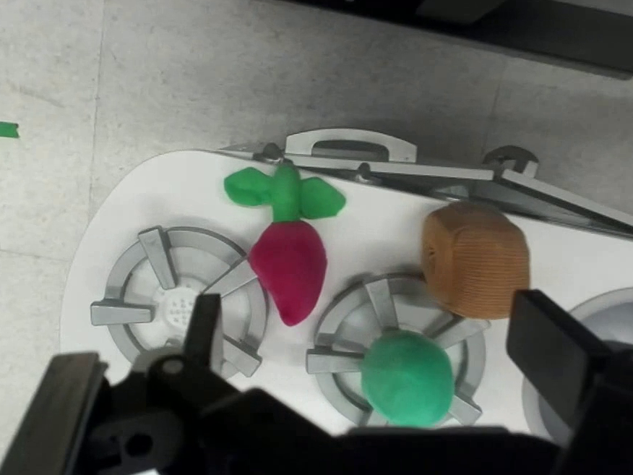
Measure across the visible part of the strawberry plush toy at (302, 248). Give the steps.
Physical size ≈ 9.9 cm
Opposite edges: (276, 168), (318, 297)
Size in the image = √((318 - 276)² + (297 - 168)²) = 136 px
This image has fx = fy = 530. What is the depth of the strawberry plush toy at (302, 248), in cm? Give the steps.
Distance from the camera = focal length · physical size / size in the image = 530 · 9.9 / 136 = 38.6 cm
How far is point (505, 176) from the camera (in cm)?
45.5
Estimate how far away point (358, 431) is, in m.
0.099
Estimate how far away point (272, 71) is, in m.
0.816
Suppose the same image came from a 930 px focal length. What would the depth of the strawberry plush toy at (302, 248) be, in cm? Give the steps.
Distance from the camera = focal length · physical size / size in the image = 930 · 9.9 / 136 = 67.7 cm
